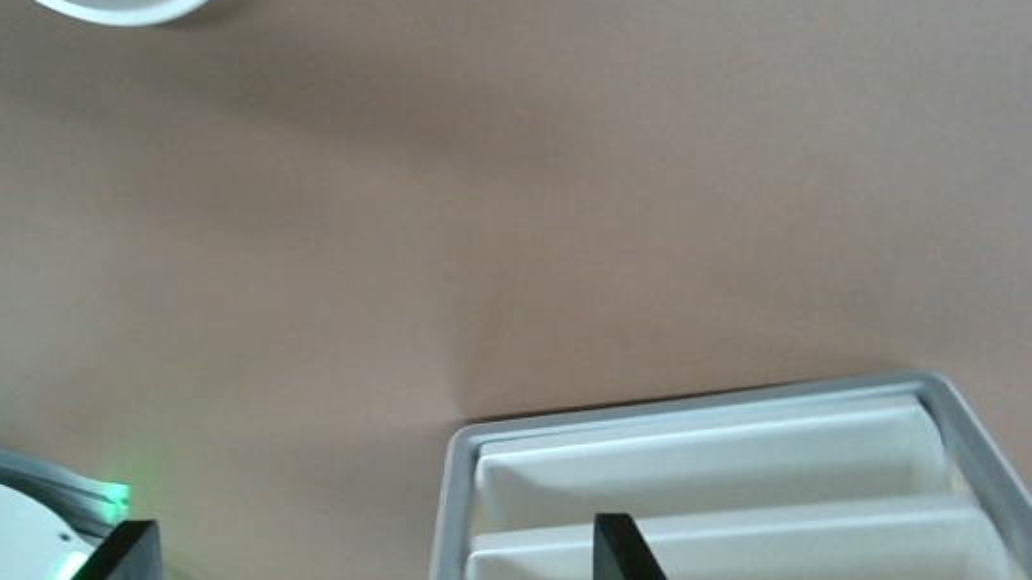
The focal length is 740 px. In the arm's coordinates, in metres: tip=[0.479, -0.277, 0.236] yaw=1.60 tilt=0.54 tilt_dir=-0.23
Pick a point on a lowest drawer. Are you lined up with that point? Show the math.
Lowest drawer: at (706, 462)
Where the gripper would land: (476, 102)
Gap right in the image ≈ 0.143 m
Gap up in the image ≈ -0.206 m
Image right, in the arm's axes = (cos(yaw), sin(yaw)) = (cos(1.60), sin(1.60)) = (-0.029, 1.000)
Image up, in the arm's axes = (-sin(yaw), cos(yaw)) = (-1.000, -0.029)
Move = gap right × image right + gap up × image up = 0.143 × (-0.029, 1.000) + (-0.206) × (-1.000, -0.029) = (0.202, 0.149) m
New position = tip + move = (0.479, -0.277) + (0.202, 0.149) = (0.681, -0.128) m
Length of the move = √(0.202² + 0.149²) = 0.251 m
Lined up (within 0.02 m)? 0.251 ≥ 0.02, so no
